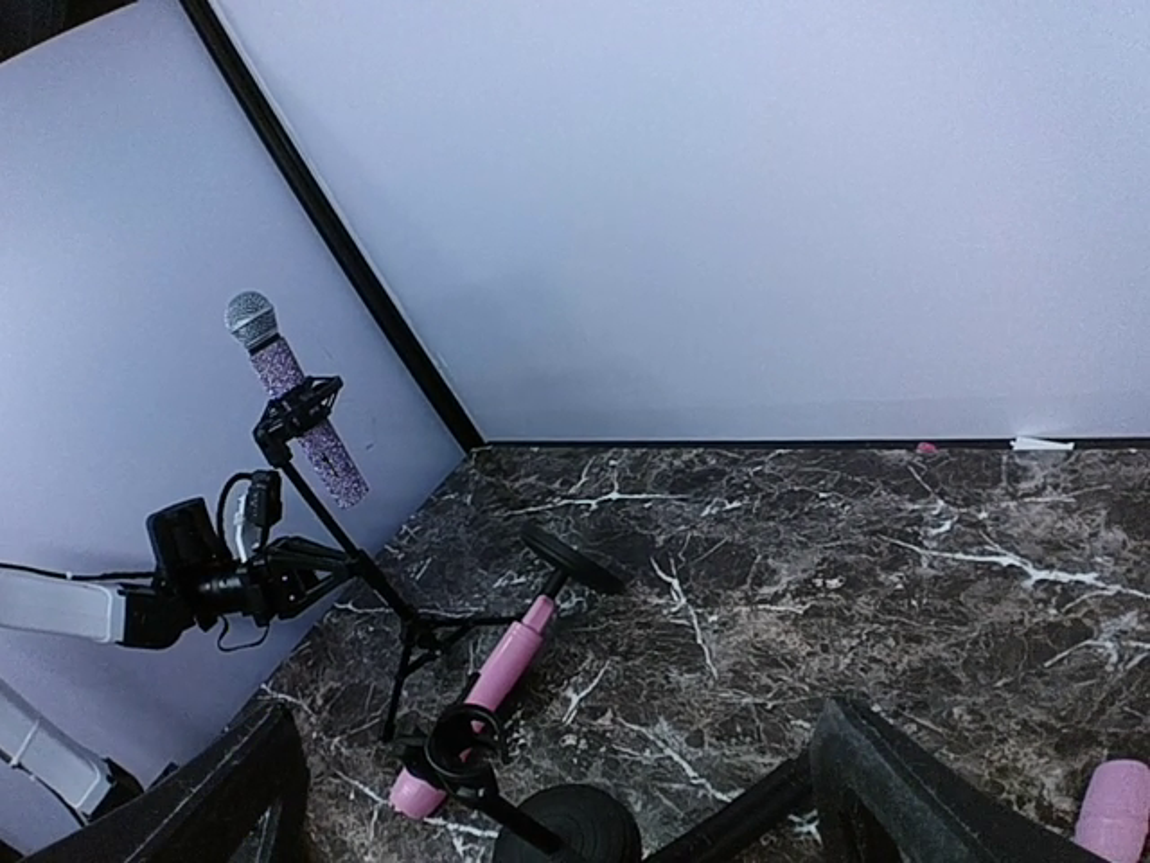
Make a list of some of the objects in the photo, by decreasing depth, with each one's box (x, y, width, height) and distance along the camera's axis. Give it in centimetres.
1. black tripod stand: [253, 376, 266, 367]; 66.0 cm
2. glittery pink microphone: [225, 291, 143, 218]; 52.0 cm
3. pink cylinder: [390, 597, 165, 223]; 51.7 cm

